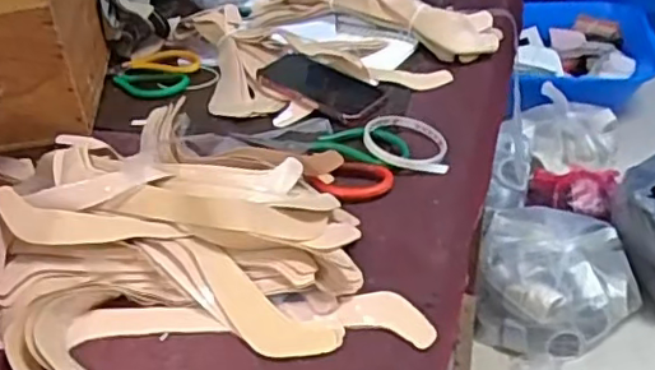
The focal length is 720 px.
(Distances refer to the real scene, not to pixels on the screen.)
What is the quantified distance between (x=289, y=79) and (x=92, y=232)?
36.4 centimetres

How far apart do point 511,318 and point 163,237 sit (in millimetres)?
941

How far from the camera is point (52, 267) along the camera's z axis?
0.589 metres

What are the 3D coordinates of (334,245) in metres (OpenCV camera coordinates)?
(0.005, 0.051, 0.613)

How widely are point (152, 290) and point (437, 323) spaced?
23.3 centimetres

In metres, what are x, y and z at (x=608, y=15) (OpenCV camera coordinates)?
(0.834, -0.509, 2.257)

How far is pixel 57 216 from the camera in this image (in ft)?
1.912

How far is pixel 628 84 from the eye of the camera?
1.954m

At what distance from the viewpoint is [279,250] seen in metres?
0.590

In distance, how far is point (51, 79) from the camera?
737 mm

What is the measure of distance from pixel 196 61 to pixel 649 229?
0.880 meters

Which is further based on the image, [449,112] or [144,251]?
[449,112]

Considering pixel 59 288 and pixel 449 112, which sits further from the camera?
pixel 449 112

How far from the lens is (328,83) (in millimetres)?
858

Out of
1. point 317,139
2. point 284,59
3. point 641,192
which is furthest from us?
point 641,192

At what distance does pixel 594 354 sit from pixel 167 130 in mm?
981

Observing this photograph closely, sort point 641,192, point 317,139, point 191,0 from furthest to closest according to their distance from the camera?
point 641,192 → point 191,0 → point 317,139

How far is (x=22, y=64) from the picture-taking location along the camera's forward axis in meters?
0.729

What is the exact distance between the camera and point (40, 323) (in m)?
0.551

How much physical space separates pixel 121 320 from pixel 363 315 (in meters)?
0.194

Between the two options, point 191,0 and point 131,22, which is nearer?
point 131,22

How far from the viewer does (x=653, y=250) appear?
1.381 metres

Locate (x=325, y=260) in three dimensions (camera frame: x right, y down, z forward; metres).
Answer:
(-0.002, 0.062, 0.594)
